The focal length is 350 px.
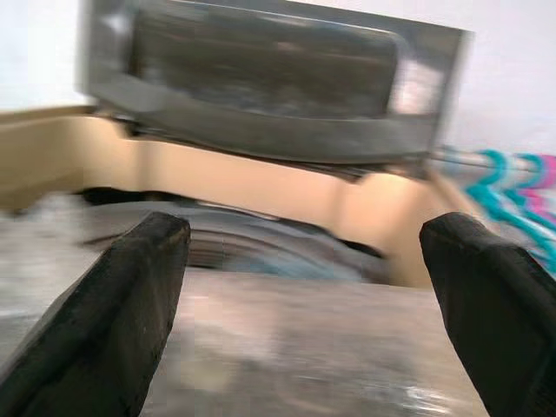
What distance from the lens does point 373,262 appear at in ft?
1.44

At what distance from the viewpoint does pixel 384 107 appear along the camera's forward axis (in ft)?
1.31

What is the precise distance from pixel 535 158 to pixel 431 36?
202mm

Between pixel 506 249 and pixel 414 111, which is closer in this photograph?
pixel 506 249

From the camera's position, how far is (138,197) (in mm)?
496

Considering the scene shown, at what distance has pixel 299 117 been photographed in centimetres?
42.3

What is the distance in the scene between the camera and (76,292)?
0.06 meters

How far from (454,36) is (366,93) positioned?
0.10m

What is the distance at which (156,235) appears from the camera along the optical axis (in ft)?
0.26

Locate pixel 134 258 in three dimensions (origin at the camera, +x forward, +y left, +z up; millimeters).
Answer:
(69, 28, -11)

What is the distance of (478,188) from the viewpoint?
1.476ft

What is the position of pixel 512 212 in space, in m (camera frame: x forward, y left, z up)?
(0.423, -0.280, -0.012)

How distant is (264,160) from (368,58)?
170mm

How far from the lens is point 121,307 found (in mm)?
60

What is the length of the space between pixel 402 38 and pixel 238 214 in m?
0.29

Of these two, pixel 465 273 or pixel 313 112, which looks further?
pixel 313 112

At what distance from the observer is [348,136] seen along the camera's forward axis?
1.358ft

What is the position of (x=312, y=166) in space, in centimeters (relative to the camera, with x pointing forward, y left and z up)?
(44.2, -4.2, 4.6)

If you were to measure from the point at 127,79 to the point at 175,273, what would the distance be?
0.44 m

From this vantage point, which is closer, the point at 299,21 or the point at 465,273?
the point at 465,273

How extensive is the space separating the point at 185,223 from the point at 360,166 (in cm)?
35.3
